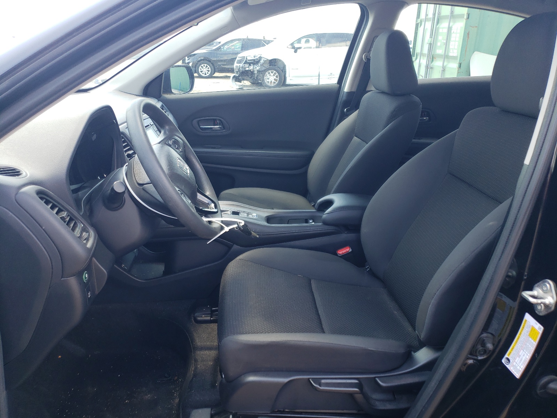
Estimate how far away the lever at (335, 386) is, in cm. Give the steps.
Endpoints: (312, 385), (361, 385)
Physical span ≈ 10.9 cm
Apparent span = 361 − 312 = 49 px
Focal length ≈ 420 px
Distance = focal length × physical span ÷ apparent span = 420 × 10.9 ÷ 49 = 93.4 cm
